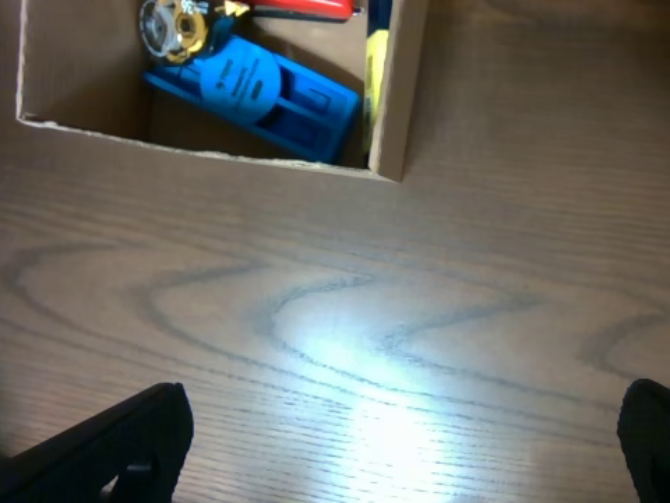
For the fingers to point straight at the cardboard box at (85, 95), how much horizontal and vertical travel is needed?
Answer: 18.8 centimetres to the left, 4.4 centimetres up.
How far is the blue case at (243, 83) from where the picture was taken?
Answer: 28.6 centimetres.
To aim the TCP right at the blue case, is that up or down in the image?
Answer: Up.
Robot self-check: advance 15 centimetres in gripper direction; still short of the cardboard box?
Answer: Yep.
State the lateral offset of the blue case with respect to the gripper tips.
Answer: 10.2 centimetres to the left.
